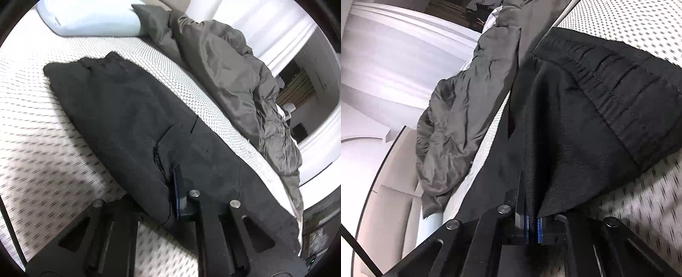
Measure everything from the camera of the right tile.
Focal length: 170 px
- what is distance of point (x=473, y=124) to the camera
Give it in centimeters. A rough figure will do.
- Around 59 centimeters.
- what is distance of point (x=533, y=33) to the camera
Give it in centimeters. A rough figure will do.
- Around 39 centimeters.
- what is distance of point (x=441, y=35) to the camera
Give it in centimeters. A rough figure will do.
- Around 138 centimeters.
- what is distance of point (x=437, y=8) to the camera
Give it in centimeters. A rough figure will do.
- Around 273 centimeters.
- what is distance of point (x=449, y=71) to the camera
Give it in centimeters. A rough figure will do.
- Around 169 centimeters.
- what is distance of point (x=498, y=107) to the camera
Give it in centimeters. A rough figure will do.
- Around 54 centimeters.
